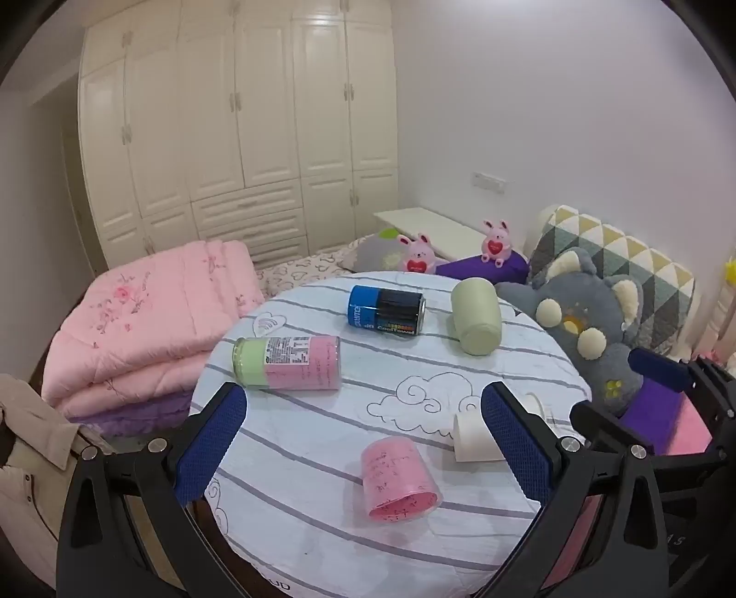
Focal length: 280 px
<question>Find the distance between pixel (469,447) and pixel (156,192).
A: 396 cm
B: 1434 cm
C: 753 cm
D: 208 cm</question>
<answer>D</answer>
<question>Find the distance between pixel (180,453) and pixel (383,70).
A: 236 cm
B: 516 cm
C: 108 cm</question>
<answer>A</answer>
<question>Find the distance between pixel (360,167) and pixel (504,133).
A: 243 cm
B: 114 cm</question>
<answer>B</answer>
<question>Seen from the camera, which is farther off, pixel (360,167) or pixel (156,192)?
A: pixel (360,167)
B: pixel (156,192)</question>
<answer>A</answer>
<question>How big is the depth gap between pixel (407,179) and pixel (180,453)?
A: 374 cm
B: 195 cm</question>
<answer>B</answer>
